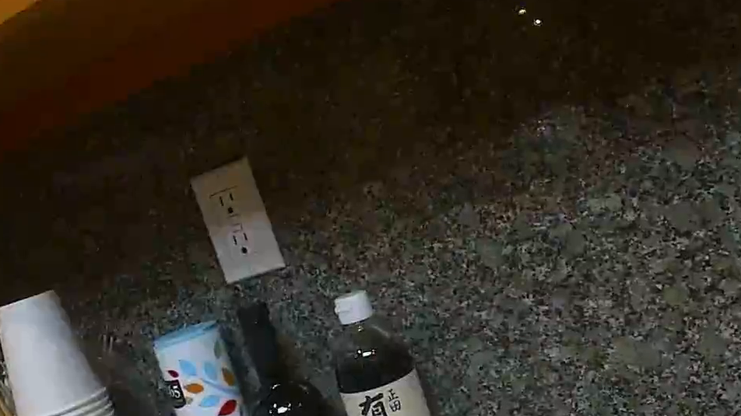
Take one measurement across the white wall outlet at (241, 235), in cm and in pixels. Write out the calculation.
Actual size: about 11.1 cm
Edges: (217, 168), (256, 274)
Size in the image = sqrt((256 - 217)^2 + (274 - 168)^2) = 113 px
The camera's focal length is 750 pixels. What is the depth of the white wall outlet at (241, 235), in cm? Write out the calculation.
Distance from the camera = focal length * actual size / size in the image = 750 * 11.1 / 113 = 73.7 cm
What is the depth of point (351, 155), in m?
0.684
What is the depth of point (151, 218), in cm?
77.1
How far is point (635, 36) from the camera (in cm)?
58.5
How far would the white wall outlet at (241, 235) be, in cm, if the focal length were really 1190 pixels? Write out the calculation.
Distance from the camera = focal length * actual size / size in the image = 1190 * 11.1 / 113 = 116.9 cm
